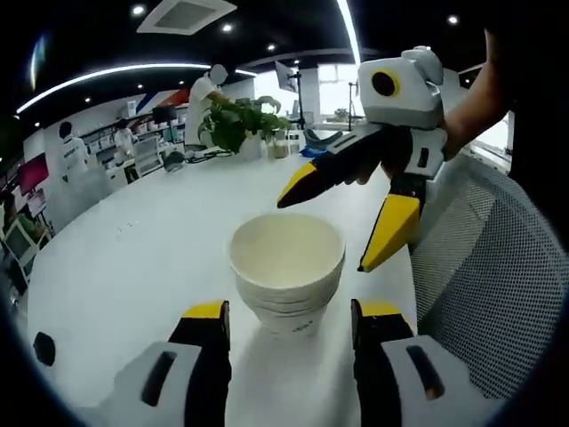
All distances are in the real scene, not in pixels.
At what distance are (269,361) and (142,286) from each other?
0.732 ft

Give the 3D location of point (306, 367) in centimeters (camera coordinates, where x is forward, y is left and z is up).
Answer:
(12.9, -1.6, -14.3)

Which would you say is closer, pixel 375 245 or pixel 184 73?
pixel 375 245

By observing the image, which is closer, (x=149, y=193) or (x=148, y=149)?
(x=149, y=193)

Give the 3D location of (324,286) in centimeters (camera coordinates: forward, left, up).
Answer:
(9.9, -2.0, -4.1)

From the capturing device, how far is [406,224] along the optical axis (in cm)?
9.3

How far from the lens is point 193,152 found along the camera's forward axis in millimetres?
1011

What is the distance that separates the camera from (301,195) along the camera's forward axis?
169mm

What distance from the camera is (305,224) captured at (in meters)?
0.126

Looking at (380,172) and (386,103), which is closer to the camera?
(386,103)

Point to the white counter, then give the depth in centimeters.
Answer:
[134, 258], 26.4 centimeters

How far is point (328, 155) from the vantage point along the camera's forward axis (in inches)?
6.69

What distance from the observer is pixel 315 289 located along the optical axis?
0.095 meters

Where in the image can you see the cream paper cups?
(286, 277)

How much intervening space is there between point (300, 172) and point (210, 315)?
13.8cm

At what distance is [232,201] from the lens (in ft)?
1.458

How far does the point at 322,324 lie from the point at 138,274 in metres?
0.297

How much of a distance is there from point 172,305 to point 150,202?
45.5 cm

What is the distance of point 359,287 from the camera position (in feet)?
0.680
